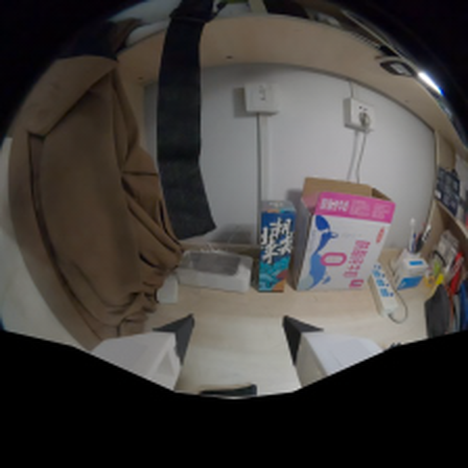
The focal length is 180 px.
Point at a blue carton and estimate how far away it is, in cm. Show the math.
Pixel: (278, 218)
Edge pixels: (262, 245), (292, 247)
Size in the image = sqrt((292 - 262)**2 + (247 - 245)**2) = 30 px
Physical size ~ 6.5 cm
Depth = focal length * physical size / size in the image = 180 * 6.5 / 30 = 39.0 cm
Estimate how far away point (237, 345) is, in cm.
34.1
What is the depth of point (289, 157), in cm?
46.5
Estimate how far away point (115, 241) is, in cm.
26.4
